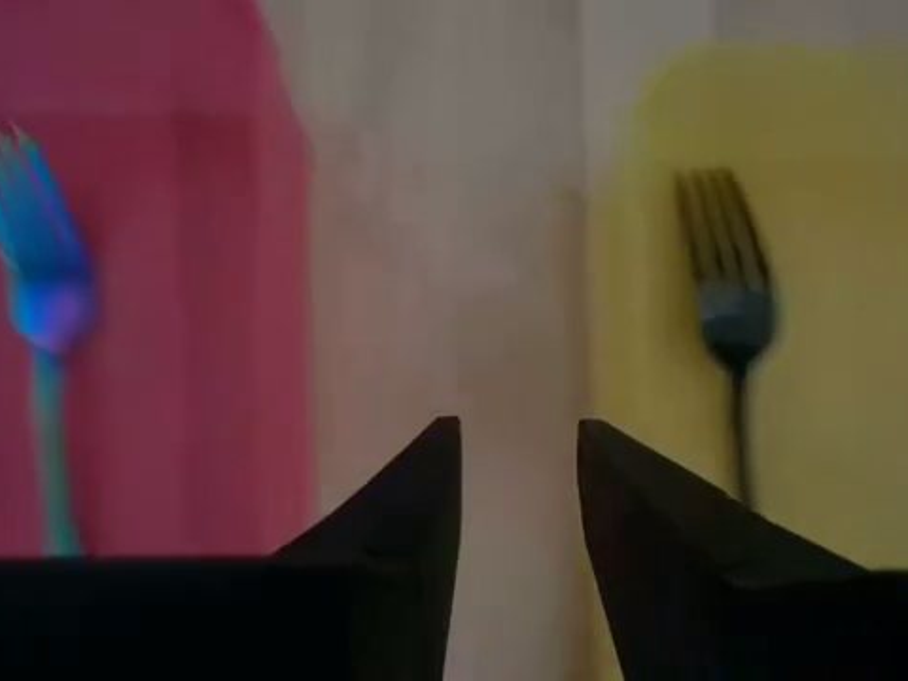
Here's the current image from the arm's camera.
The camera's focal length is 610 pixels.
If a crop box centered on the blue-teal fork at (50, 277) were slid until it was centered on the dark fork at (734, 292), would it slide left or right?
Right
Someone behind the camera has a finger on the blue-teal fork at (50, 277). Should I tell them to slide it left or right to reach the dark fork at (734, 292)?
Right
